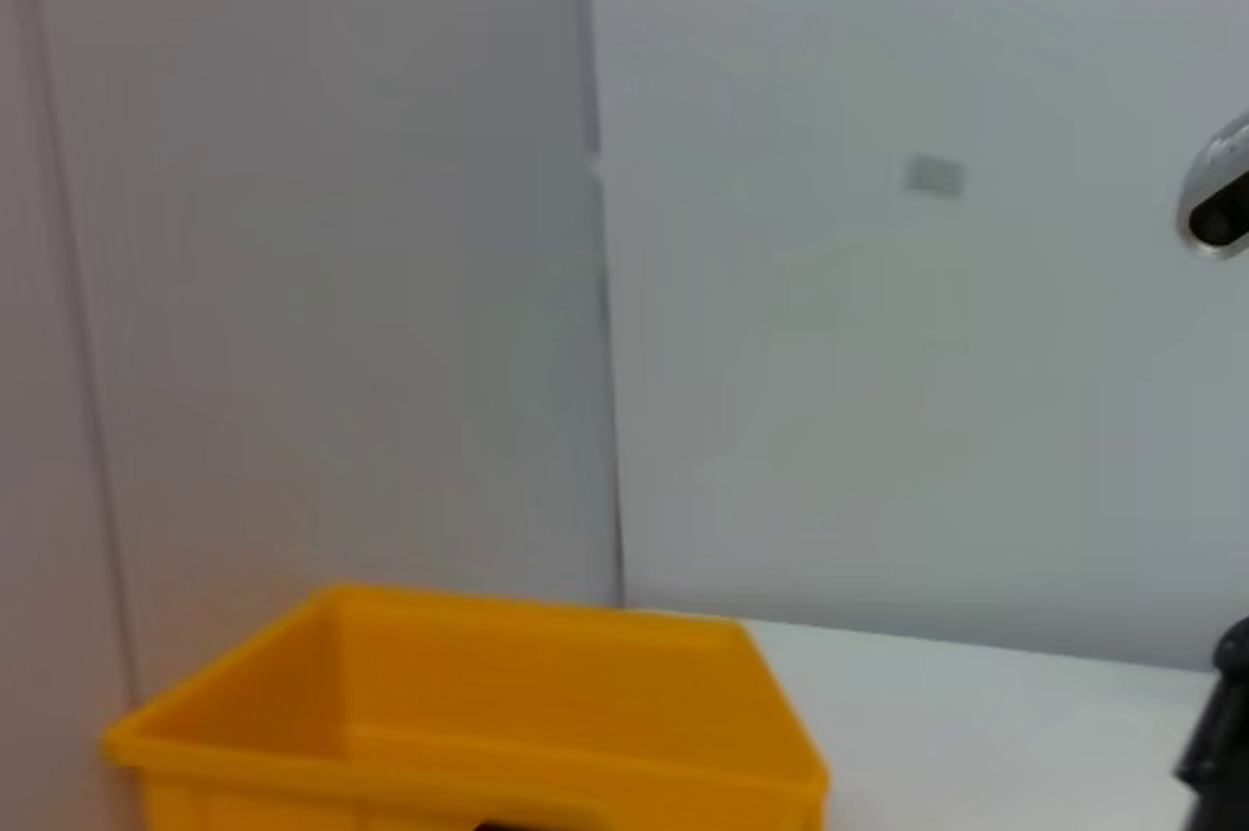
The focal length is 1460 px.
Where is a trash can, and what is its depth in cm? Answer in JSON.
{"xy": [483, 752], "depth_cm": 60.5}
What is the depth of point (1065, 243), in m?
0.791
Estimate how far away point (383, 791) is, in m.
0.468
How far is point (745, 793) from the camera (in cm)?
56.8
